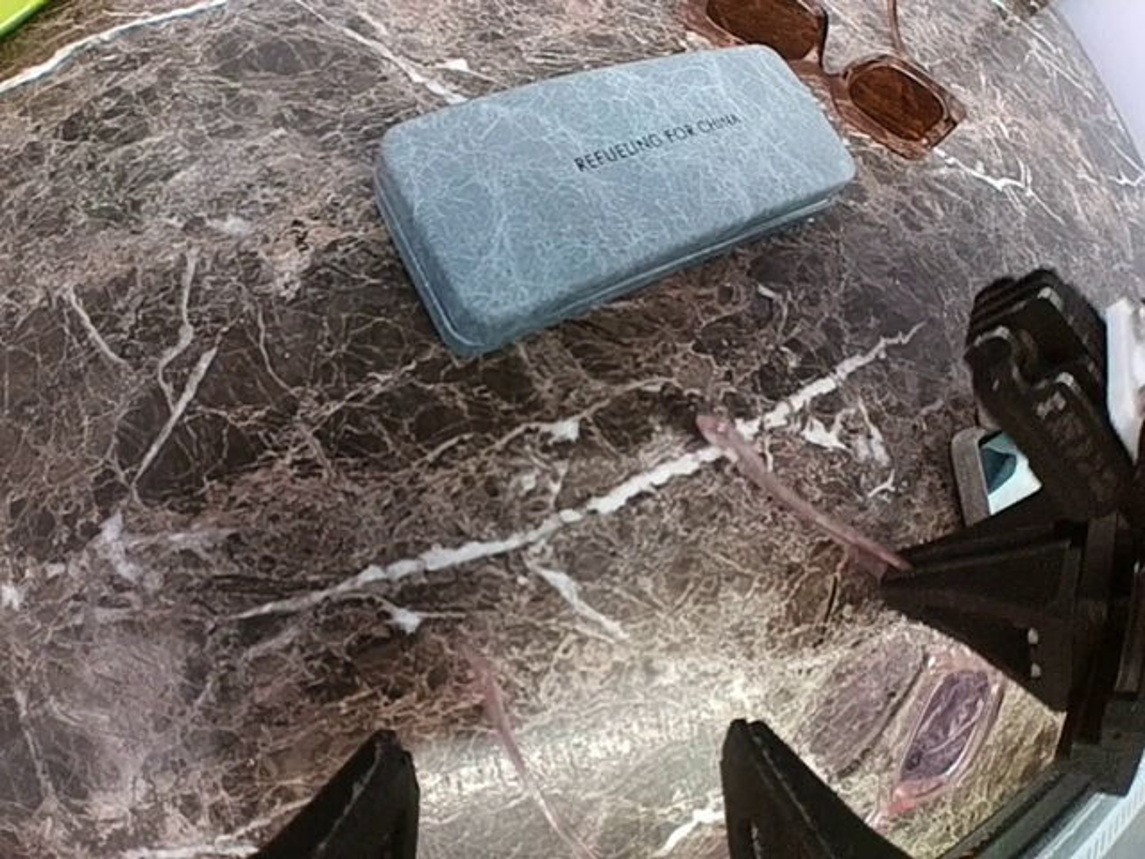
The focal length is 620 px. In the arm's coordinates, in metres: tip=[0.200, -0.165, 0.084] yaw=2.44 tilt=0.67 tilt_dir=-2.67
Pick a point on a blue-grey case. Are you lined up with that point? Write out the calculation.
Blue-grey case: pixel (534, 201)
Where the gripper would land if lowered straight down: (491, 675)
Gap right in the image ≈ 0.004 m
Gap up in the image ≈ 0.125 m
Image right, in the arm's axes = (cos(yaw), sin(yaw)) = (cos(2.44), sin(2.44)) = (-0.764, 0.645)
Image up, in the arm's axes = (-sin(yaw), cos(yaw)) = (-0.645, -0.764)
Move = gap right × image right + gap up × image up = 0.004 × (-0.764, 0.645) + 0.125 × (-0.645, -0.764) = (-0.084, -0.093) m
Goal = tip + move = (0.200, -0.165) + (-0.084, -0.093) = (0.116, -0.258) m
Length of the move = √((-0.084)² + (-0.093)²) = 0.125 m
Lined up (within 0.02 m)? 0.125 ≥ 0.02, so no
